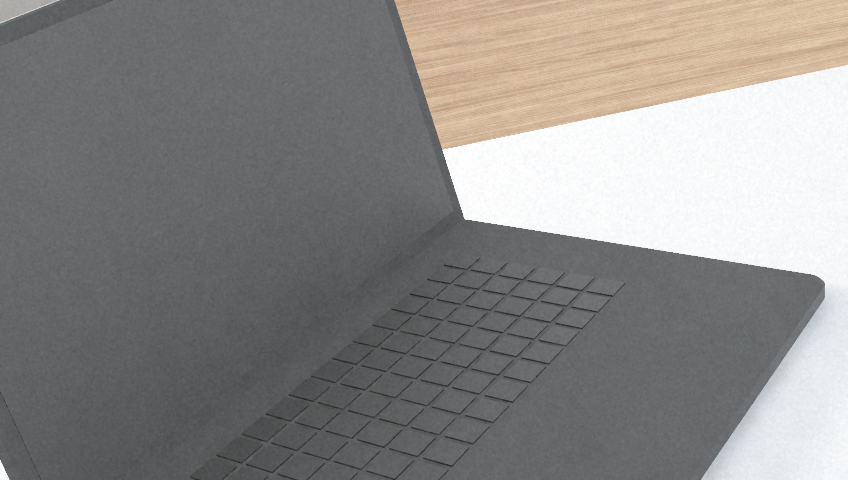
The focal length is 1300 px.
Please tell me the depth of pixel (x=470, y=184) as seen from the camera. It's roughly 36 inches from the lens.
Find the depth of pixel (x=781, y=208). Its depth is about 32 inches.
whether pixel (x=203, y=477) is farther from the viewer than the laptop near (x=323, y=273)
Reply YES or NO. NO
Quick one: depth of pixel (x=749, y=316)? I'd say 27 inches.
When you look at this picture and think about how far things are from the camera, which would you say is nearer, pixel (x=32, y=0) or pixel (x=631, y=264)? Pixel (x=631, y=264) is nearer the lens.
